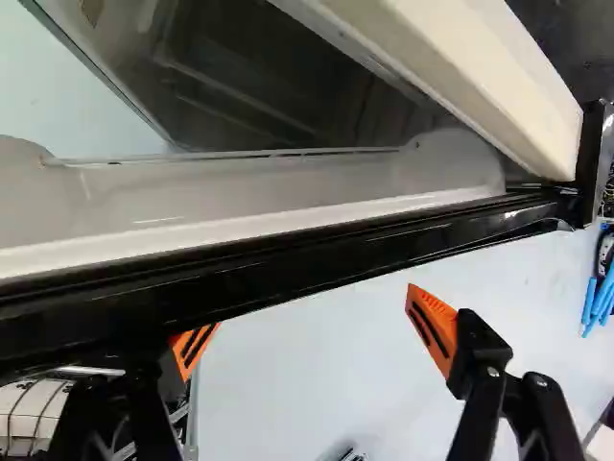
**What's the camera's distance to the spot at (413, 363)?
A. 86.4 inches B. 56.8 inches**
B

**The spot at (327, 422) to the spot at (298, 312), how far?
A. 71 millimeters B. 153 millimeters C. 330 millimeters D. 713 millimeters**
D

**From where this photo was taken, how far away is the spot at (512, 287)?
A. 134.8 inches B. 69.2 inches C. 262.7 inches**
B

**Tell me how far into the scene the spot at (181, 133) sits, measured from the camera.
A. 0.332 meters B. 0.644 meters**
B

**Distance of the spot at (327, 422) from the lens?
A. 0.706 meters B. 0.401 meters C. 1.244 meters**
C

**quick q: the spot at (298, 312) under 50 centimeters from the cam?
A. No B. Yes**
A

